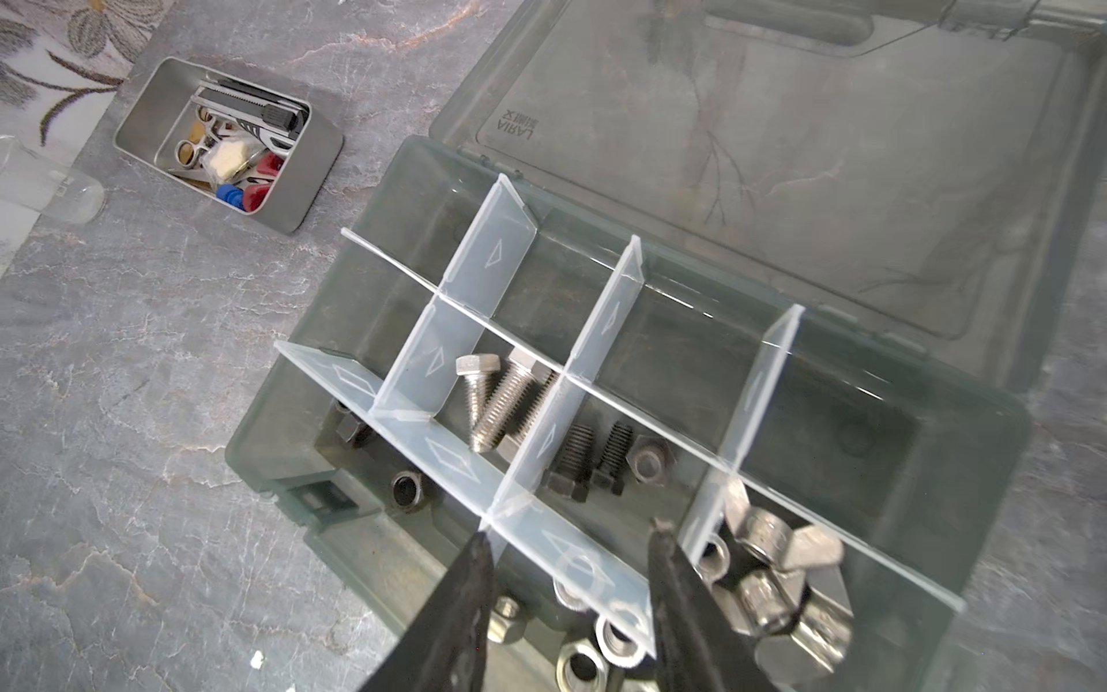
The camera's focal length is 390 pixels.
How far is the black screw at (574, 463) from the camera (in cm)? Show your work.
Actual size ≈ 3.3 cm
Edge pixels: (562, 494), (589, 428)
Size in pixels = √((589 - 562)² + (494 - 428)²) = 71 px
Depth = focal length · actual size / size in pixels = 390 · 3.3 / 71 = 18.1 cm
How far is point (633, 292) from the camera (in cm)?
20.3
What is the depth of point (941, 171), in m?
0.193
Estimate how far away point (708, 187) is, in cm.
22.1
